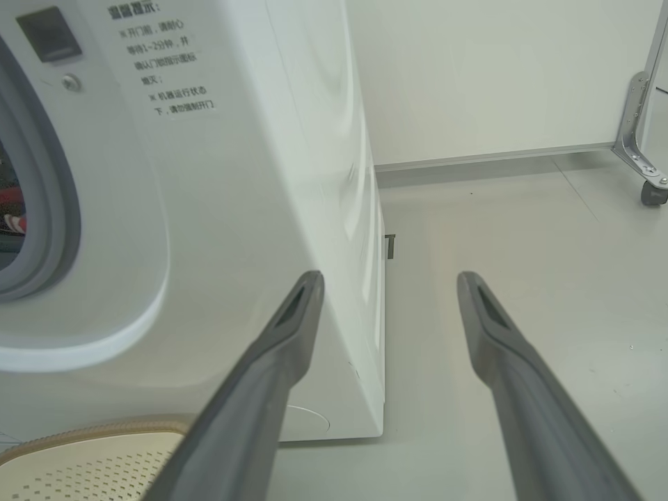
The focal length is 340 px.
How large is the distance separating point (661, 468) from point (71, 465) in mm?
605

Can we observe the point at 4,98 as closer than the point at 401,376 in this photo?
Yes

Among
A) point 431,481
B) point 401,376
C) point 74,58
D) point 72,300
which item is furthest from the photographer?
point 401,376

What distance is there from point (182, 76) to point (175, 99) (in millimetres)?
11

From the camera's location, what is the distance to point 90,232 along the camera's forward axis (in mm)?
222

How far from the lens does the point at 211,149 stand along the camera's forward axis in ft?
0.515

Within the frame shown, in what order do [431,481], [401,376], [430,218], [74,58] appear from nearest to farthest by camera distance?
[74,58] < [431,481] < [401,376] < [430,218]

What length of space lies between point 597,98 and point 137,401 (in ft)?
2.853

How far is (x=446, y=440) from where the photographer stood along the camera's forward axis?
0.379 meters

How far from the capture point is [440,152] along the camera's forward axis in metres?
0.732

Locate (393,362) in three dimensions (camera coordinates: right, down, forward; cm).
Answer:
(8.2, 15.6, 46.9)

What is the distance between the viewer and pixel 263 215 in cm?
17.9

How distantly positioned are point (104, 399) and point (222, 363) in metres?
0.153

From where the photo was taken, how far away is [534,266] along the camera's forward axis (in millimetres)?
539

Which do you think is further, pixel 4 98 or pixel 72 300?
pixel 72 300

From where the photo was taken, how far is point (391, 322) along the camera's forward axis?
1.706 ft

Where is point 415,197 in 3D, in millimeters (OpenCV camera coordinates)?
(185, -120, 763)

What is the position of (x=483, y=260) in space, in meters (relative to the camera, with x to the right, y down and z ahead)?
(0.261, 0.018, 0.577)

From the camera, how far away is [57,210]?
0.210 meters

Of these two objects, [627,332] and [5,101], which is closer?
[5,101]

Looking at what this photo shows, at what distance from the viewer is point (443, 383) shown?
43.0cm

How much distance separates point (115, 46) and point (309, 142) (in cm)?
9.6

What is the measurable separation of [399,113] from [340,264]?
536 mm
